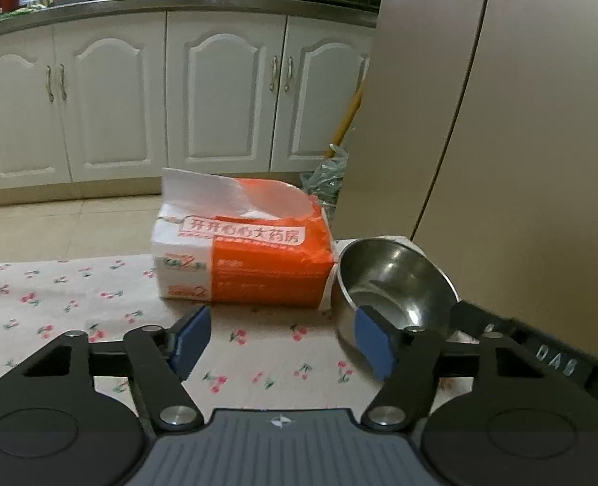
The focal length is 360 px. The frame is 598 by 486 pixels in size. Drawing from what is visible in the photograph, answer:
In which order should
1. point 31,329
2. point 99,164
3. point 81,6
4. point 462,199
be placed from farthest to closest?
point 99,164 > point 81,6 > point 462,199 > point 31,329

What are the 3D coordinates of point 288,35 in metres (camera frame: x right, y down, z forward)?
(-0.025, -0.621, 0.943)

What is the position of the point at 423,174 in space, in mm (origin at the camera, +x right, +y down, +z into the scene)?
(226, -123, 610)

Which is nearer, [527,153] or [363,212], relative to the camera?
[527,153]

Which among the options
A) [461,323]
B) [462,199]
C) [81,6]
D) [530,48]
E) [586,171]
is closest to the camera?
[461,323]

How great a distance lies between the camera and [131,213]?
1095 mm

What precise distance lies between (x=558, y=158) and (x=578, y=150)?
33 mm

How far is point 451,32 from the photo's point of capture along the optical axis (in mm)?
472

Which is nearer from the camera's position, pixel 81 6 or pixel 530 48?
pixel 530 48

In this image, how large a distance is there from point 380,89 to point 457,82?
0.260 meters

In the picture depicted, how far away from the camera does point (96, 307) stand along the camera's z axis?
0.219 m

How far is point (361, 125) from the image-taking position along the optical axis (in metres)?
0.828

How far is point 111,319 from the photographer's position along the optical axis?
215mm

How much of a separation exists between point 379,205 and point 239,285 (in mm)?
596

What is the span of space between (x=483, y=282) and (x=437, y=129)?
265 millimetres

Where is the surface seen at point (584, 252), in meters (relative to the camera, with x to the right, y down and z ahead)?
(0.318, 0.015, 0.301)

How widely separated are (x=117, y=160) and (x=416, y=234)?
3.061ft

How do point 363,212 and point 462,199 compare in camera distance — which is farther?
point 363,212

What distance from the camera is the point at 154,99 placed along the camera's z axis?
946 millimetres

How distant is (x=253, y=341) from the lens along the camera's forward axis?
0.737 ft

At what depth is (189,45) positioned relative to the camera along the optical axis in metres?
0.877

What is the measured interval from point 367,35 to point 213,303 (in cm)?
108.1

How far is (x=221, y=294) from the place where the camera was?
0.759 ft
